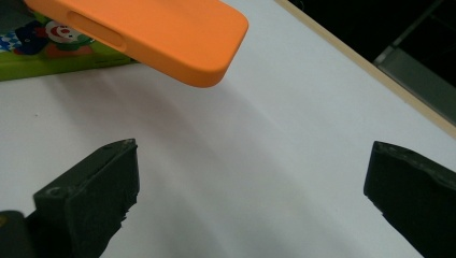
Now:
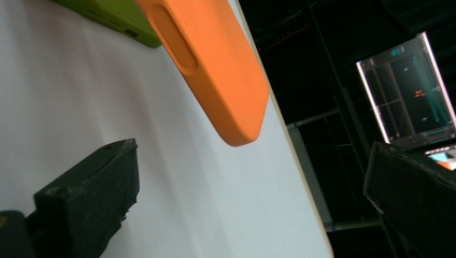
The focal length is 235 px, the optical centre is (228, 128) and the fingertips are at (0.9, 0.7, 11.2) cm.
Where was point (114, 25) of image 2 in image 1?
[119, 61]
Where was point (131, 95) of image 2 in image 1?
[159, 103]
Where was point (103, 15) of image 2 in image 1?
[107, 59]
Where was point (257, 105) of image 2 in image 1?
[224, 39]
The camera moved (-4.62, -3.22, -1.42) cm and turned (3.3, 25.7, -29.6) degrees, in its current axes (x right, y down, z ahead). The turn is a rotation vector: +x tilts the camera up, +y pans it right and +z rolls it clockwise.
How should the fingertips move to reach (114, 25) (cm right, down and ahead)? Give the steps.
Same point in image 1: (119, 61)
Lens distortion: small
Corrected for the turn = (119, 61) rotated by (-3.3, -25.7, 29.6) degrees = (26, -36)
Parallax in x = 26 - 114 = -88 px
Pixels from centre = 26 - 228 = -202 px
Depth = (focal length × move right - pixels from centre × move ahead) / parallax = (235 × (-4.62) - (-202) × (-1.42)) / (-88) = (-1085.7 - 286.84) / (-88) = -1372.54 / (-88) = 15.6 cm
Right of the camera = (x - centre x) × depth / focal length = (114 - 228) × 15.6 / 235 = -7.6 cm
Down from the camera = (y - centre y) × depth / focal length = (25 - 128) × 15.6 / 235 = -6.8 cm
From the fingertips = (right, down, depth) - fingertips = (-7.6, -6.8, 15.6) - (0.9, 0.7, 11.2) = (-8.5, -7.5, 4.4) cm
Between the fingers? no
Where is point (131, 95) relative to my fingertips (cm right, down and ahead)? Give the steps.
Same point in image 1: (159, 103)
Lens distortion: small
Corrected for the turn = (159, 103) rotated by (-3.3, -25.7, 29.6) degrees = (50, 42)
Parallax in x = 50 - 131 = -81 px
Pixels from centre = 50 - 228 = -178 px
Depth = (focal length × move right - pixels from centre × move ahead) / parallax = (235 × (-4.62) - (-178) × (-1.42)) / (-81) = (-1085.7 - 252.76) / (-81) = -1338.46 / (-81) = 16.5 cm
Right of the camera = (x - centre x) × depth / focal length = (131 - 228) × 16.5 / 235 = -6.8 cm
Down from the camera = (y - centre y) × depth / focal length = (95 - 128) × 16.5 / 235 = -2.3 cm
From the fingertips = (right, down, depth) - fingertips = (-6.8, -2.3, 16.5) - (0.9, 0.7, 11.2) = (-7.7, -3.0, 5.3) cm
Between the fingers? no
